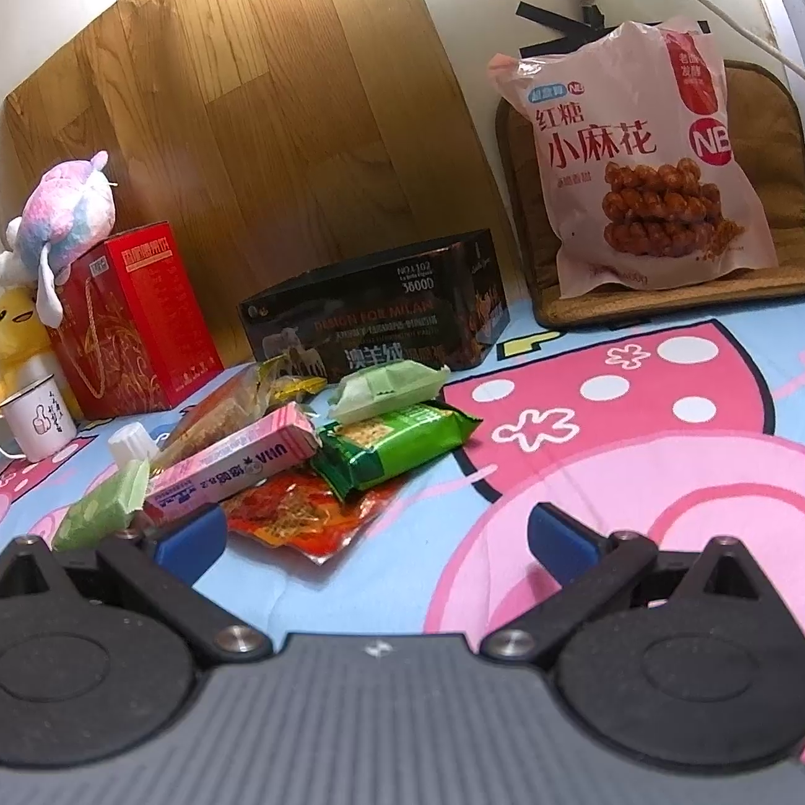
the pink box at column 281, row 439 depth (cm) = 22.4
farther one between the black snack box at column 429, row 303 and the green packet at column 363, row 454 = black snack box
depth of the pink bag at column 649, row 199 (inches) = 11.6
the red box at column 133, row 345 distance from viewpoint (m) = 0.443
